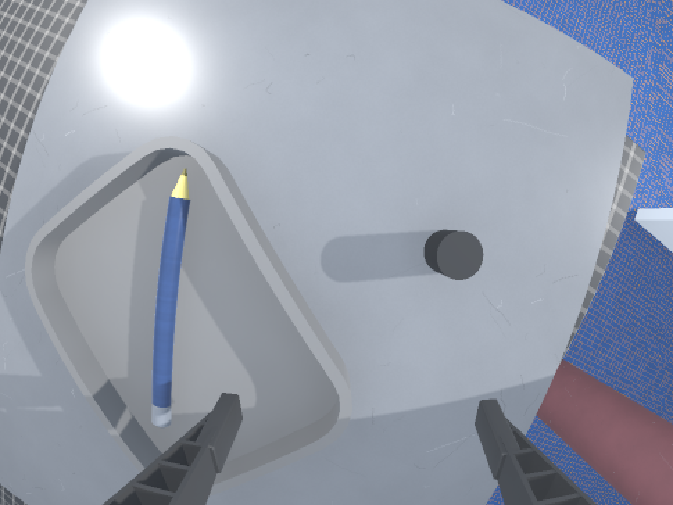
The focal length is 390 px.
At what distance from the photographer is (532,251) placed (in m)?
0.15

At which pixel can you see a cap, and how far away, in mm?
(454,254), 131 mm

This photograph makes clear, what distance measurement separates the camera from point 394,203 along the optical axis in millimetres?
150

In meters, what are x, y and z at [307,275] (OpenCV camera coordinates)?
(-0.011, 0.009, 0.152)

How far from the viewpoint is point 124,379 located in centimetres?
15.2

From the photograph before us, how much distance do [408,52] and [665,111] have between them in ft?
4.87

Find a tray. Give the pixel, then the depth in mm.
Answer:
(214,322), 150 mm

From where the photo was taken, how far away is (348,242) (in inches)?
5.94

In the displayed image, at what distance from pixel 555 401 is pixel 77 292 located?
49.8cm

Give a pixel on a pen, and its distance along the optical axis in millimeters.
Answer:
[168,301], 141 millimeters

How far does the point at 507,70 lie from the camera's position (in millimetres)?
145

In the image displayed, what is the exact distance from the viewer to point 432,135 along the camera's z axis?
148 mm

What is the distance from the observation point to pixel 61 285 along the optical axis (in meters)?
0.15

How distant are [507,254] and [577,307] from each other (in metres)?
0.05

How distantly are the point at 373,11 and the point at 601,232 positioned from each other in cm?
14.5

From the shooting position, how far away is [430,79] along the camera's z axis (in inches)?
5.74

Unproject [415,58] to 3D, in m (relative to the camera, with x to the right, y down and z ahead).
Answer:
(0.033, -0.081, 0.145)
